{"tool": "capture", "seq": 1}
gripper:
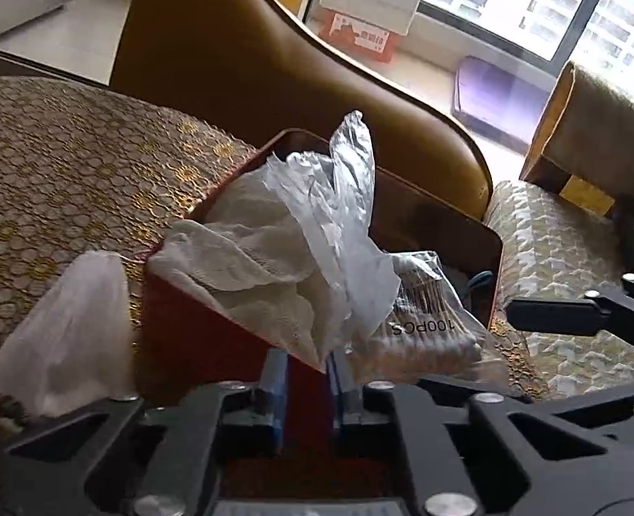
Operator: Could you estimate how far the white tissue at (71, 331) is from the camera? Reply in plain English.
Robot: From where the picture was taken, the white tissue at (71, 331) is about 0.234m away.
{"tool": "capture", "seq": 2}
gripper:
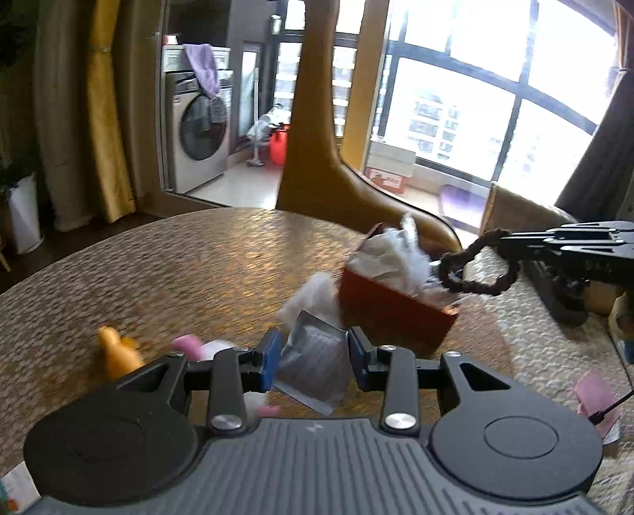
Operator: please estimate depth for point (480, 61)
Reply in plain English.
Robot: Judging by eye, point (480, 61) is 1.672m from the camera.
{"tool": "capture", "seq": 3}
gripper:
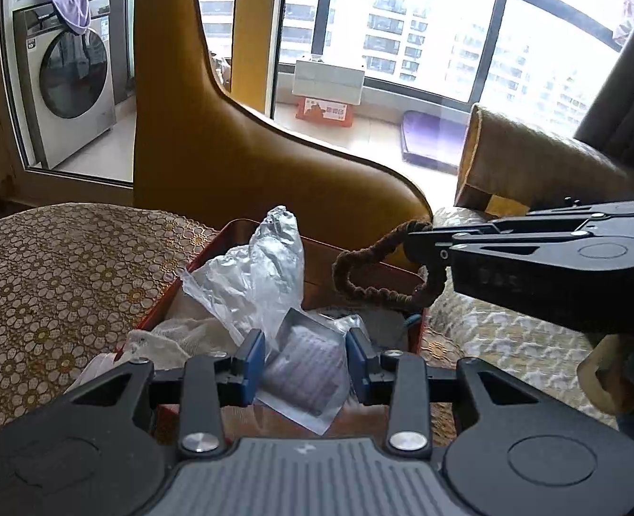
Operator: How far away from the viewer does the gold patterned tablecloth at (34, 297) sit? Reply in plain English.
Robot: The camera sees the gold patterned tablecloth at (34, 297) at a depth of 0.266m.
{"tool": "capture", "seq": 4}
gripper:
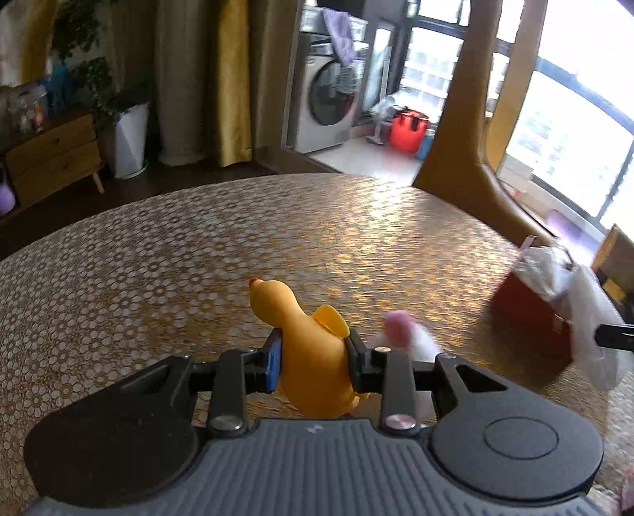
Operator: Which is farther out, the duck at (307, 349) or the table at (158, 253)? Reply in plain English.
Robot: Looking at the duck at (307, 349) and the table at (158, 253), the one further back is the table.
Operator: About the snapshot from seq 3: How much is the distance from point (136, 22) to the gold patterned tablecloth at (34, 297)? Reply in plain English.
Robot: A straight line from point (136, 22) to the gold patterned tablecloth at (34, 297) would be 0.511m long.
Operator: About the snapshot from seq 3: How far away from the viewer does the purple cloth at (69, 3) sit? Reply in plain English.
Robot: The purple cloth at (69, 3) sits 0.961m from the camera.
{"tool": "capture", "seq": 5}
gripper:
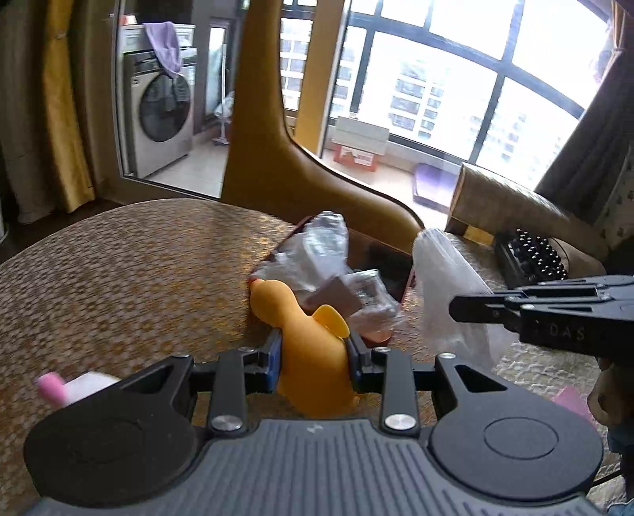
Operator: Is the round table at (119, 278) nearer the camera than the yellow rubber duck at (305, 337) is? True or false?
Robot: false
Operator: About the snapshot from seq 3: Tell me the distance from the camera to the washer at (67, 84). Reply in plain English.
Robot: The camera depth at the washer at (67, 84) is 1.205m.
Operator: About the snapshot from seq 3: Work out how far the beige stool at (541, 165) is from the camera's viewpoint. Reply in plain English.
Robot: The camera sees the beige stool at (541, 165) at a depth of 0.529m.
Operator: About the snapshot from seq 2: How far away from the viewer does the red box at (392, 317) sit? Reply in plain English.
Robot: The red box at (392, 317) appears at a camera distance of 0.405m.
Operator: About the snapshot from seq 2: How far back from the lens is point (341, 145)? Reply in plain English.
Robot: Seen from the camera, point (341, 145) lies at a depth of 1.024m.
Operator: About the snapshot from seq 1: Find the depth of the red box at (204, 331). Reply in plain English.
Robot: From the lens, the red box at (204, 331) is about 0.236m away.
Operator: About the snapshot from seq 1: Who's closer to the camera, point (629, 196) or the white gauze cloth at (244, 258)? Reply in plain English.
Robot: Of point (629, 196) and the white gauze cloth at (244, 258), the lower depth value goes to the white gauze cloth at (244, 258).
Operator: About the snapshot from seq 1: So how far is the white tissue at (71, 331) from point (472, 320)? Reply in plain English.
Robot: In the real scene, the white tissue at (71, 331) and point (472, 320) are separated by 0.211m, point to point.
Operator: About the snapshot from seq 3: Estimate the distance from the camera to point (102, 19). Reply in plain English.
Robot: The distance between the lens and point (102, 19) is 1.234m.
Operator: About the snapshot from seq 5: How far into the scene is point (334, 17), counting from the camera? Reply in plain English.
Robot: The camera is separated from point (334, 17) by 0.663m.
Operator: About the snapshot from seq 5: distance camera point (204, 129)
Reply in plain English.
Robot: Seen from the camera, point (204, 129) lies at a depth of 2.075m.
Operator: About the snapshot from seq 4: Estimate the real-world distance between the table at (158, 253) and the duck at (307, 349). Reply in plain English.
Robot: distance from the table at (158, 253) to the duck at (307, 349) is roughly 0.333m
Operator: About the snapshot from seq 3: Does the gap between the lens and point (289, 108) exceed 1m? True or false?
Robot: true
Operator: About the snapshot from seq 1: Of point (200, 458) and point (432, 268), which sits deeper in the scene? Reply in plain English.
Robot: Seen from the camera, of point (200, 458) and point (432, 268) the further one is point (432, 268).
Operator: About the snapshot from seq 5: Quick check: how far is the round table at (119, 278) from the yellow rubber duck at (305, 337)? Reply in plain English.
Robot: The 3D distance between the round table at (119, 278) and the yellow rubber duck at (305, 337) comes to 0.377m.
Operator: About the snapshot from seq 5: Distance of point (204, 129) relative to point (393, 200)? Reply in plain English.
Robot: The direct distance between point (393, 200) and point (204, 129) works out to 1.914m.
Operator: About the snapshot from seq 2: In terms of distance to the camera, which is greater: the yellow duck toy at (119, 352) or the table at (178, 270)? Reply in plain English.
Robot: Seen from the camera, of the yellow duck toy at (119, 352) and the table at (178, 270) the further one is the table.
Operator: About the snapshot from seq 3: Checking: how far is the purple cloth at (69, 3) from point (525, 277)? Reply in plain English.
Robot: From the purple cloth at (69, 3) to point (525, 277) it is 1.826m.
